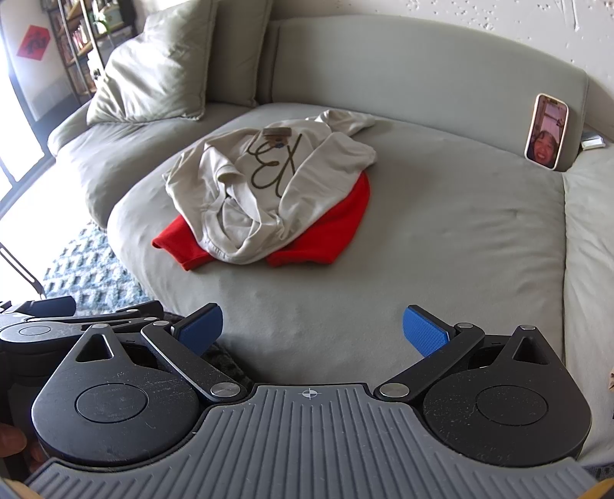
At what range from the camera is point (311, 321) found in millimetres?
287

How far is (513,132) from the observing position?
0.423 metres

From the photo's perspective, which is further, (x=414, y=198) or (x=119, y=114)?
(x=119, y=114)

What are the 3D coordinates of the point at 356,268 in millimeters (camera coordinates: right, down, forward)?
(53, 20, 336)

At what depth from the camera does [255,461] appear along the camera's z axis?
0.132ft

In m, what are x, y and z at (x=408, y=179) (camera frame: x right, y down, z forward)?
(0.170, -0.127, 0.470)

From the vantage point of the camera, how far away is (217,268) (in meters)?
0.344

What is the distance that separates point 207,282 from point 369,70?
0.577m

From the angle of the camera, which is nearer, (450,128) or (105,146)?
(450,128)

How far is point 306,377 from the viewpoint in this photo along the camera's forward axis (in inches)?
9.82

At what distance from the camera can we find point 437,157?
51.5 centimetres

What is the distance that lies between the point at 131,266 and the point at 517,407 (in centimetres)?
47.4

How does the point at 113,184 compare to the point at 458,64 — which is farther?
the point at 113,184

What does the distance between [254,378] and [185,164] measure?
0.363 m

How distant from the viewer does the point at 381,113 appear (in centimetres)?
58.7

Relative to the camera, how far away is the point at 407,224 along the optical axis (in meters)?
0.392

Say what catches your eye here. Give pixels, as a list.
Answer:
- cream-cased smartphone (547, 132)

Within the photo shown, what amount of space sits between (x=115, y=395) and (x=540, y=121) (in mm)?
669
